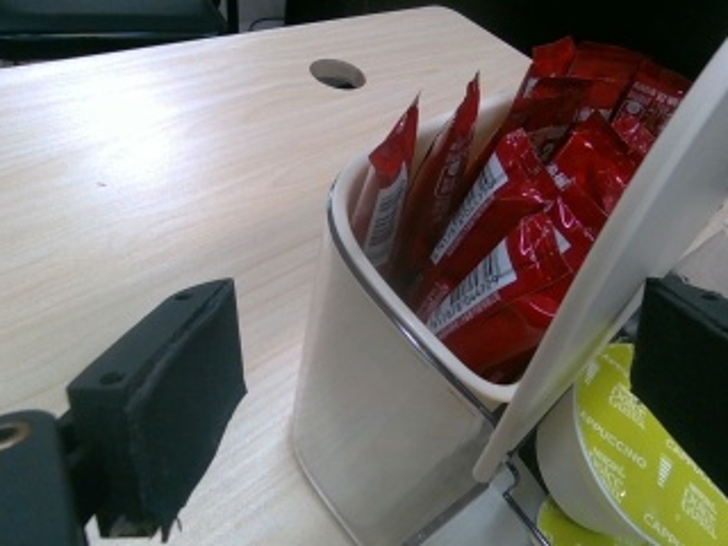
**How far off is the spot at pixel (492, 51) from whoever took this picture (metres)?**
0.540 metres

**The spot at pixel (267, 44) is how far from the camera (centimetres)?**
43.4 centimetres

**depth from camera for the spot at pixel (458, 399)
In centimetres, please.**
9.7 centimetres

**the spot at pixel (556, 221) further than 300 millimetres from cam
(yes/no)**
no

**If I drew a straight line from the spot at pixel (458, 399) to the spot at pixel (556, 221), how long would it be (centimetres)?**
5.3 centimetres

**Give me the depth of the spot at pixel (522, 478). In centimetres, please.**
14.5 centimetres

